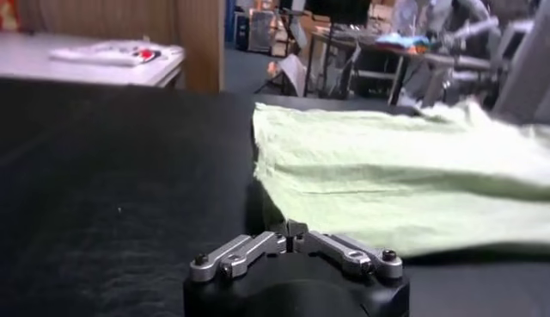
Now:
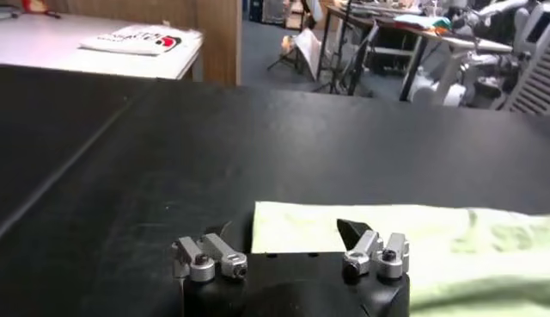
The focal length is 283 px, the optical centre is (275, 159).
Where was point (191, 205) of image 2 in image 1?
[150, 207]
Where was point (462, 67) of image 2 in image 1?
[444, 84]
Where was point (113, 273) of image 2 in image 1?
[27, 293]
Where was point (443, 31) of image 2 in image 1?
[423, 50]
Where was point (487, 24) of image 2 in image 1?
[463, 47]
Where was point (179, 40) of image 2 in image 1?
[158, 53]
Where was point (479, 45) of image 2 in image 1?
[458, 61]
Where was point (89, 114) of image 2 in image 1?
[44, 117]
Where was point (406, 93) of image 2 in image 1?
hidden
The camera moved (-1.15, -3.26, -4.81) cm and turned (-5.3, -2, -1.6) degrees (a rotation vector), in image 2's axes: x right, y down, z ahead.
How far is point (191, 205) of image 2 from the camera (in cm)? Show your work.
In image 1: (150, 207)
Lens distortion: small
Corrected for the turn = (150, 207) rotated by (5.3, 2, 1.6) degrees = (162, 177)
Disparity in x = 162 - 191 = -29 px
Pixels from centre = 162 - 275 = -113 px
Depth = (focal length * move right - pixels from centre * move ahead) / disparity = (283 * (-1.15) - (-113) * (-4.81)) / (-29) = (-325.45 - 543.53) / (-29) = -868.98 / (-29) = 30.0 cm
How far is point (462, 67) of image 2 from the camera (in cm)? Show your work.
In image 1: (444, 84)
Lens distortion: small
Corrected for the turn = (444, 84) rotated by (5.3, 2, 1.6) degrees = (465, 58)
Disparity in y = 58 - 67 = -9 px, too small to triangulate
Depth by eye: about 190.6 cm
